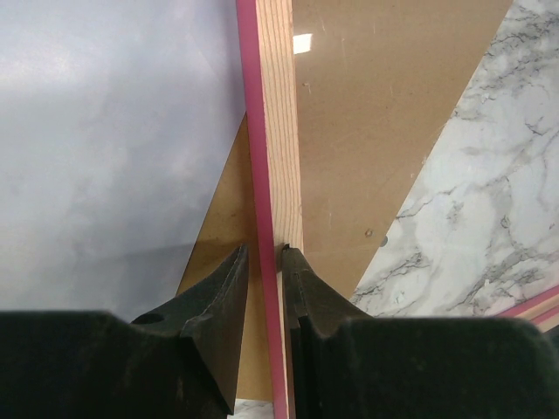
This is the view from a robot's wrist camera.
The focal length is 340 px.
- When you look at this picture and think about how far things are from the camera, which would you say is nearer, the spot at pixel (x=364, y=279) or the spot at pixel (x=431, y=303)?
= spot at pixel (x=364, y=279)
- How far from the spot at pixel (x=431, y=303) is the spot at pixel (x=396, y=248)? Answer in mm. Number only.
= 67
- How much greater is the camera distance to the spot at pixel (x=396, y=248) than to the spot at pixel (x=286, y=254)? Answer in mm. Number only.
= 85
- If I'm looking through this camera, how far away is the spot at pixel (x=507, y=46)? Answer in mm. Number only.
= 208
